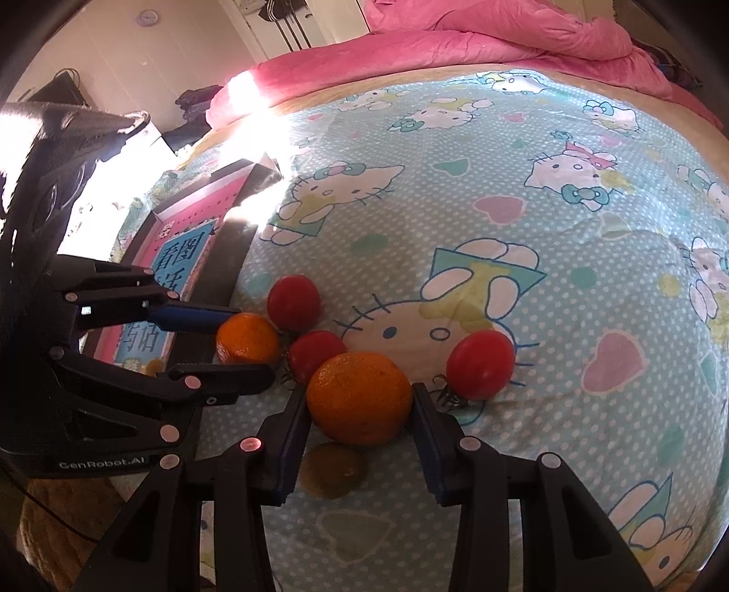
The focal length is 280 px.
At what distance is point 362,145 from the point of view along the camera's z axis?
25.4 centimetres

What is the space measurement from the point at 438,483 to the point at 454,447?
13 millimetres

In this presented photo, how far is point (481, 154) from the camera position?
0.191 metres

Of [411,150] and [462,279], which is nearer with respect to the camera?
[462,279]

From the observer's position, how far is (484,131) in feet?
0.688

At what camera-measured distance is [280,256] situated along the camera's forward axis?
19.6 centimetres

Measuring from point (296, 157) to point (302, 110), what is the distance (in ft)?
0.723

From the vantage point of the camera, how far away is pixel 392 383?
0.329 ft

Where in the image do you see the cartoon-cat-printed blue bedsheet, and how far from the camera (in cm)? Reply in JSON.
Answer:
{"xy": [523, 254], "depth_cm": 13.5}

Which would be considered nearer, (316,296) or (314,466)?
(314,466)

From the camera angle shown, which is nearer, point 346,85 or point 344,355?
point 344,355

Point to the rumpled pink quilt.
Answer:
[479, 41]

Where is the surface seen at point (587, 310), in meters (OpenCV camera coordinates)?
(0.113, -0.004, 0.105)

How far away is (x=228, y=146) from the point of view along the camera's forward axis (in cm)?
42.7

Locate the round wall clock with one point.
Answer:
(148, 17)

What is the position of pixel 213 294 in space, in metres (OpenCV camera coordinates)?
(-0.104, -0.017, 0.176)

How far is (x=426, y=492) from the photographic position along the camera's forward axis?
0.097 metres

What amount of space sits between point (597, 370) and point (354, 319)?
12.7cm

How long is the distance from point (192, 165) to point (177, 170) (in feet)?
0.181

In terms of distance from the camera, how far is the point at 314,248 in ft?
0.623
